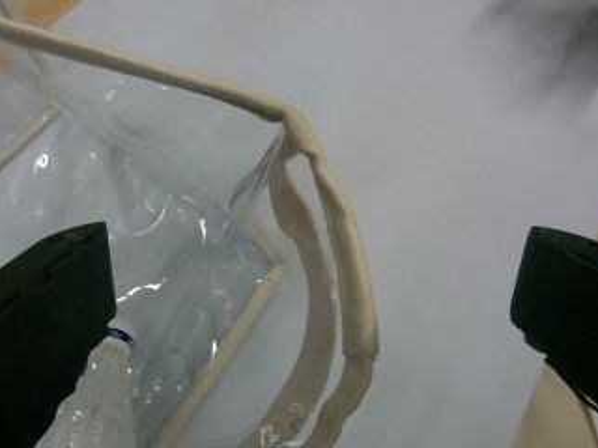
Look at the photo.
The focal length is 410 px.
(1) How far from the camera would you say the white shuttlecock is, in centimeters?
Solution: 24.9
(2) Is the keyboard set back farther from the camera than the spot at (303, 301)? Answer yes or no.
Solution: not in this picture
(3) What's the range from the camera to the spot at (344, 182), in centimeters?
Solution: 33.3
